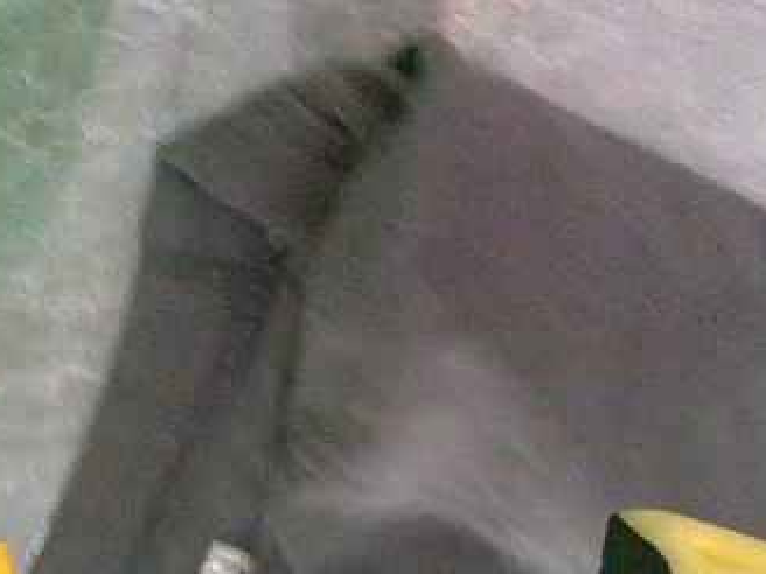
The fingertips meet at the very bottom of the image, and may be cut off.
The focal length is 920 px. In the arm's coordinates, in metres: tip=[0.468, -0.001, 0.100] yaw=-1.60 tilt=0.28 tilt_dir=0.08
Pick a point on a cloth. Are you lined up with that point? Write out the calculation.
Cloth: pixel (442, 325)
Where the gripper would land: (324, 320)
Gap right in the image ≈ 0.023 m
Gap up in the image ≈ 0.000 m
Image right, in the arm's axes = (cos(yaw), sin(yaw)) = (cos(-1.60), sin(-1.60)) = (-0.029, -1.000)
Image up, in the arm's axes = (-sin(yaw), cos(yaw)) = (1.000, -0.029)
Move = gap right × image right + gap up × image up = 0.023 × (-0.029, -1.000) + 0.000 × (1.000, -0.029) = (-0.001, -0.023) m
Target = tip + move = (0.468, -0.001) + (-0.001, -0.023) = (0.467, -0.024) m
Length of the move = √((-0.001)² + (-0.023)²) = 0.023 m
Lined up (within 0.02 m)? 0.023 ≥ 0.02, so no
